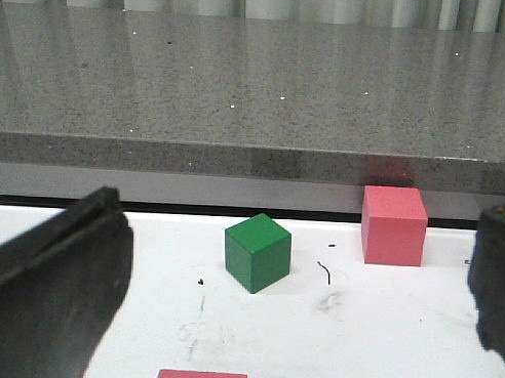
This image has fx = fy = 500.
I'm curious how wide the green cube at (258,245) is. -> 7.4 cm
